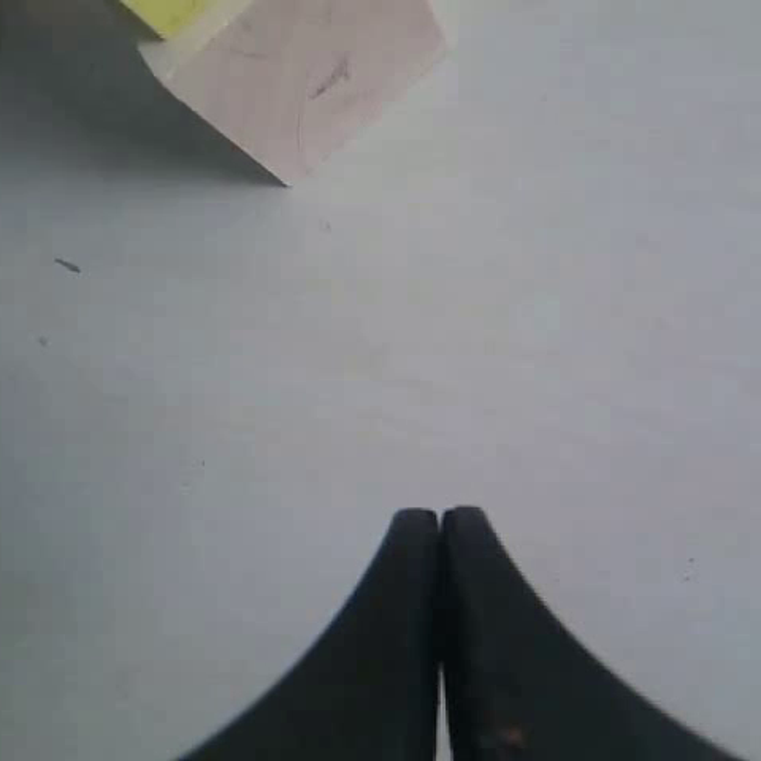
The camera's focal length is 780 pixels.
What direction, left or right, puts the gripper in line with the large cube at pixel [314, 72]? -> left
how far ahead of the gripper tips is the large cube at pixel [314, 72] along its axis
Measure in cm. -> 16.8
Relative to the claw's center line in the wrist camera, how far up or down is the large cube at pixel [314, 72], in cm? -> 6.9 up
